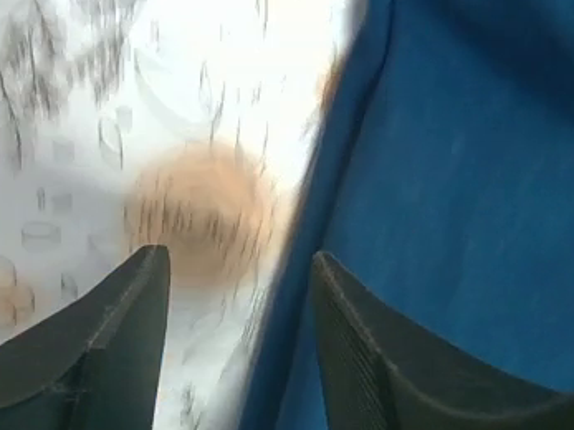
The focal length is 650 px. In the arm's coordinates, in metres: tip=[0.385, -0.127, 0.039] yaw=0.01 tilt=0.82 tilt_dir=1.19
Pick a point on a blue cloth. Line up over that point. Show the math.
Blue cloth: pixel (548, 172)
Going straight down, the gripper lands at: (203, 244)
Gap right in the picture ≈ 0.105 m
Gap up in the picture ≈ 0.016 m
Picture right, in the arm's axes = (cos(yaw), sin(yaw)) = (cos(0.01), sin(0.01)) = (1.000, 0.010)
Picture up, in the arm's axes = (-sin(yaw), cos(yaw)) = (-0.010, 1.000)
Move = gap right × picture right + gap up × picture up = 0.105 × (1.000, 0.010) + 0.016 × (-0.010, 1.000) = (0.105, 0.017) m
Goal = tip + move = (0.385, -0.127) + (0.105, 0.017) = (0.490, -0.110) m
Distance to move = √(0.105² + 0.017²) = 0.106 m
Lined up already (within 0.02 m)? 0.106 ≥ 0.02, so no
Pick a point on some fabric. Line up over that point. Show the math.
Fabric: pixel (38, 19)
Going straight down, the gripper lands at: (203, 244)
Gap right in the picture ≈ -0.039 m
Gap up in the picture ≈ 0.055 m
Picture right, in the arm's axes = (cos(yaw), sin(yaw)) = (cos(0.01), sin(0.01)) = (1.000, 0.010)
Picture up, in the arm's axes = (-sin(yaw), cos(yaw)) = (-0.010, 1.000)
Move = gap right × picture right + gap up × picture up = -0.039 × (1.000, 0.010) + 0.055 × (-0.010, 1.000) = (-0.040, 0.055) m
Goal = tip + move = (0.385, -0.127) + (-0.040, 0.055) = (0.345, -0.072) m
Distance to move = √((-0.040)² + 0.055²) = 0.068 m
Lined up already (within 0.02 m)? 0.068 ≥ 0.02, so no
